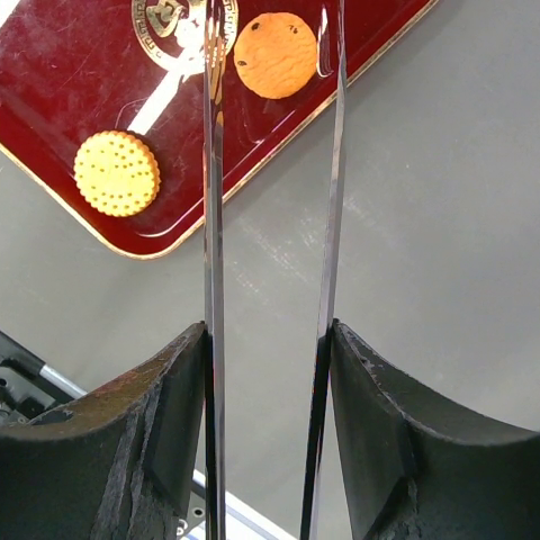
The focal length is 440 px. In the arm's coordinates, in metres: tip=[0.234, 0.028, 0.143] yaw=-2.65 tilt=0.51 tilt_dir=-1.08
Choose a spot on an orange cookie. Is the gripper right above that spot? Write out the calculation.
Orange cookie: at (276, 47)
Spot straight below the gripper: (271, 229)
Gap right in the image: about 0.002 m
Gap up in the image: about 0.101 m
Image right, in the arm's axes = (cos(yaw), sin(yaw)) = (cos(-2.65), sin(-2.65)) = (-0.882, -0.472)
Image up, in the arm's axes = (-sin(yaw), cos(yaw)) = (0.472, -0.882)
Move = gap right * image right + gap up * image up = 0.002 * (-0.882, -0.472) + 0.101 * (0.472, -0.882) = (0.046, -0.090) m
New position = tip + move = (0.234, 0.028) + (0.046, -0.090) = (0.280, -0.062) m
Length of the move = sqrt(0.046^2 + (-0.090)^2) = 0.101 m
Lined up (within 0.02 m)? 0.101 >= 0.02, so no
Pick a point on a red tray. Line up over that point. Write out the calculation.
Red tray: at (44, 73)
Spot straight below the gripper: (271, 229)
Gap right in the image: about -0.125 m
Gap up in the image: about 0.089 m
Image right, in the arm's axes = (cos(yaw), sin(yaw)) = (cos(-2.65), sin(-2.65)) = (-0.882, -0.472)
Image up, in the arm's axes = (-sin(yaw), cos(yaw)) = (0.472, -0.882)
Move = gap right * image right + gap up * image up = -0.125 * (-0.882, -0.472) + 0.089 * (0.472, -0.882) = (0.152, -0.019) m
New position = tip + move = (0.234, 0.028) + (0.152, -0.019) = (0.386, 0.009) m
Length of the move = sqrt(0.152^2 + (-0.019)^2) = 0.153 m
Lined up already (within 0.02 m)? 0.153 >= 0.02, so no
